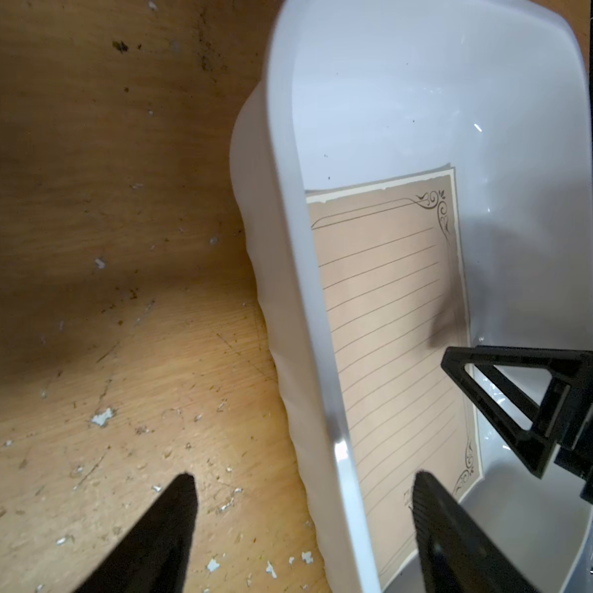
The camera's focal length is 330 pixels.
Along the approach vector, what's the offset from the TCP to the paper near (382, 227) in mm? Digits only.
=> 140
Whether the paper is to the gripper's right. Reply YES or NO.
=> YES
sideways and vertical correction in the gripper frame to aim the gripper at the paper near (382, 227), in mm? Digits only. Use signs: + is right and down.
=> 53, -33
